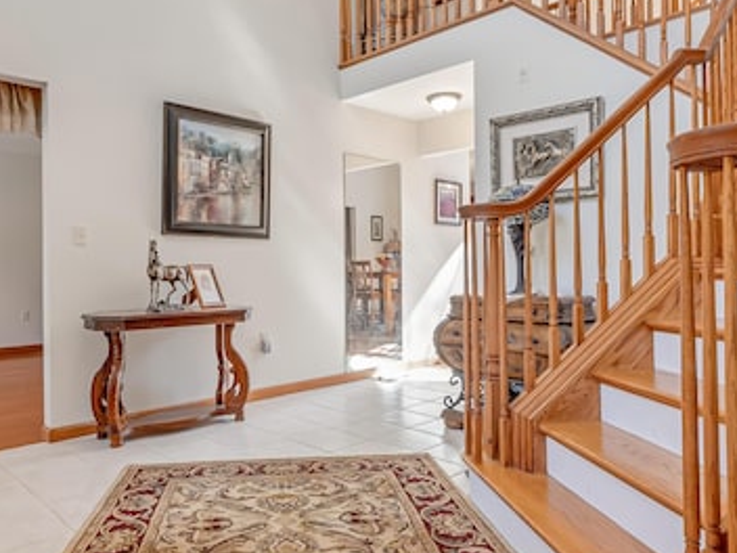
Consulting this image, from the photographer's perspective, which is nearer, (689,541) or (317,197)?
(689,541)

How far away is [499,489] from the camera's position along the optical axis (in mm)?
2009

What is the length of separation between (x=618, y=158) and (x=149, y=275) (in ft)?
9.36

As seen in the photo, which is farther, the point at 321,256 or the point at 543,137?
the point at 321,256

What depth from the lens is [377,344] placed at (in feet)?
23.1

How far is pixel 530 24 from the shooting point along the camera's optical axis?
12.6 feet

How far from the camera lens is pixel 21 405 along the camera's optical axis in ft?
13.3

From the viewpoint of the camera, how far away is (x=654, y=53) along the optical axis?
11.4 ft

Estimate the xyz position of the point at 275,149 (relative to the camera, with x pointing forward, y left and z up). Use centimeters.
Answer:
(440, 72, 96)

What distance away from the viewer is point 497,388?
2.27m

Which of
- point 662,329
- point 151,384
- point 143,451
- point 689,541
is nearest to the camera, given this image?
point 689,541

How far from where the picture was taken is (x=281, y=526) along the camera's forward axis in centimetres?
209

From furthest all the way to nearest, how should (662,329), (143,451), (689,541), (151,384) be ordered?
(151,384) > (143,451) > (662,329) > (689,541)

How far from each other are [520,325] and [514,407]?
98 cm

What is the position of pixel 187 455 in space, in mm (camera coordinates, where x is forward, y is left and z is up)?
(2952, 944, -928)

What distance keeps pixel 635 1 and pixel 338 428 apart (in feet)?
9.82

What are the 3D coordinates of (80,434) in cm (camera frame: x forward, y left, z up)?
(327, 168, -92)

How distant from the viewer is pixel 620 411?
6.78 feet

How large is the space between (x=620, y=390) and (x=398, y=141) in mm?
3841

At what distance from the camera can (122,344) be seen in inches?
125

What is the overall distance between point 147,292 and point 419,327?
281 centimetres

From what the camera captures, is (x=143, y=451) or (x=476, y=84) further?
(x=476, y=84)

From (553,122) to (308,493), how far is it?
106 inches
